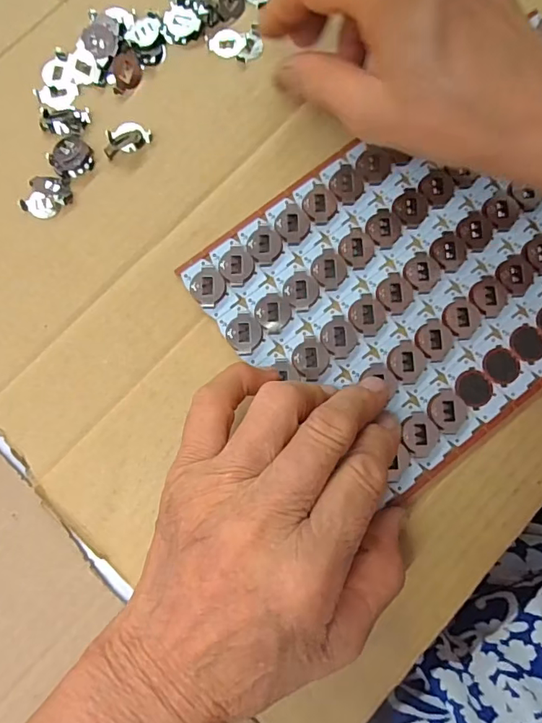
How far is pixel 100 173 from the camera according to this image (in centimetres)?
25.9

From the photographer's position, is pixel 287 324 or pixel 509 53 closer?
pixel 509 53

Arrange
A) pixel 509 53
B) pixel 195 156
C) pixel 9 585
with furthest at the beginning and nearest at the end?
pixel 195 156 → pixel 9 585 → pixel 509 53

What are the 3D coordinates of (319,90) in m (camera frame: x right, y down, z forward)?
(0.022, -0.124, 0.226)

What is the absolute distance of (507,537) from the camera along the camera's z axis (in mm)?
239

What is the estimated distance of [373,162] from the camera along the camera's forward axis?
0.258 m

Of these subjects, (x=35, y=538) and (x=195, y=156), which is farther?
(x=195, y=156)

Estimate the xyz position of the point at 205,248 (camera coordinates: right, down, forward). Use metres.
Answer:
(-0.033, -0.058, 0.252)

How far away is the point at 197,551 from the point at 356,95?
0.640 ft

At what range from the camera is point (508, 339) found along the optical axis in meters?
0.249

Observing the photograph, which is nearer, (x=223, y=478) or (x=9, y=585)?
(x=223, y=478)

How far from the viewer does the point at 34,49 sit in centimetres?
26.8

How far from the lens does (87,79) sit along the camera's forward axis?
26.5 cm

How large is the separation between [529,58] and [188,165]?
16.0 centimetres

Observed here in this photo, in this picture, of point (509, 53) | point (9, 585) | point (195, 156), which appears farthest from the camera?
point (195, 156)

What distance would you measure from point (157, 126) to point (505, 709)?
32.7 centimetres

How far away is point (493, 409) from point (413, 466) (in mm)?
48

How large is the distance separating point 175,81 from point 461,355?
0.212 meters

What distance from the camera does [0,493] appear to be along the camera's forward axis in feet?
0.758

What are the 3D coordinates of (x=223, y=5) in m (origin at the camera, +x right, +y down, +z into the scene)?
(-0.026, -0.198, 0.271)

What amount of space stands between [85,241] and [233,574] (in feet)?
0.583

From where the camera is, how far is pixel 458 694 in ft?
0.750

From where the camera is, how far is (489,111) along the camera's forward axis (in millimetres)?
186
